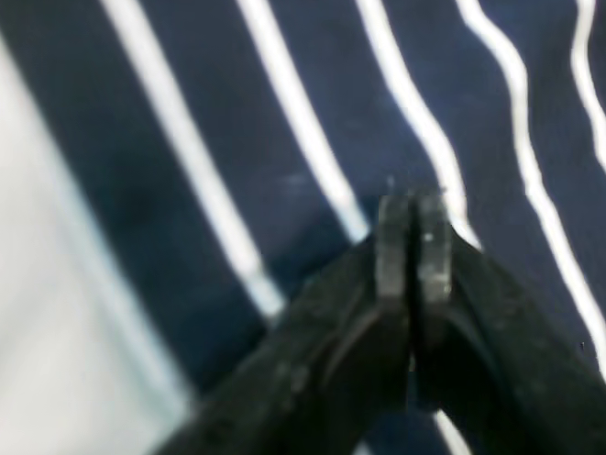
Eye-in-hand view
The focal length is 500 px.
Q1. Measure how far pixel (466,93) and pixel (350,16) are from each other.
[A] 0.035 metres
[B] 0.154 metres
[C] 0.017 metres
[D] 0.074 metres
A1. A

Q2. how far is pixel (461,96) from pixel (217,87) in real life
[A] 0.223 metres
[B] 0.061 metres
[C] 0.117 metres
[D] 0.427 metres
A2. B

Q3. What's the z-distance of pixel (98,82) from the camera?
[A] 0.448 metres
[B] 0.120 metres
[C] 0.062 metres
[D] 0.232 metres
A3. B

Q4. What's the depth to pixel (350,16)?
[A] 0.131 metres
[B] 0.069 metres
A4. A

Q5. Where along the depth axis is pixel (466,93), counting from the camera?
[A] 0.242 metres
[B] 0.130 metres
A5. B

